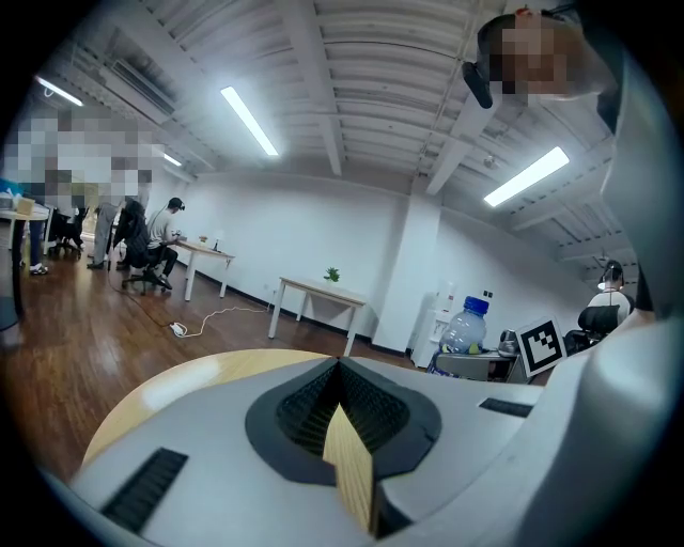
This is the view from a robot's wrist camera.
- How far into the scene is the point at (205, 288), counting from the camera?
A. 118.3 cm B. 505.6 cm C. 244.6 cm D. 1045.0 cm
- C
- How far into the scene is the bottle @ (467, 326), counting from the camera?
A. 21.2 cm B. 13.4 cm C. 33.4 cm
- A
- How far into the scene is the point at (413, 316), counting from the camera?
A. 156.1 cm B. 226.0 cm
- B
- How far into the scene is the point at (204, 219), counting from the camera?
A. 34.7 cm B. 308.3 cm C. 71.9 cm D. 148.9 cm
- B
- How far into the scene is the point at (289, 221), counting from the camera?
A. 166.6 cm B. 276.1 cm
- B
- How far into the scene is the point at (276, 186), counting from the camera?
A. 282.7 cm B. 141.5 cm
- A
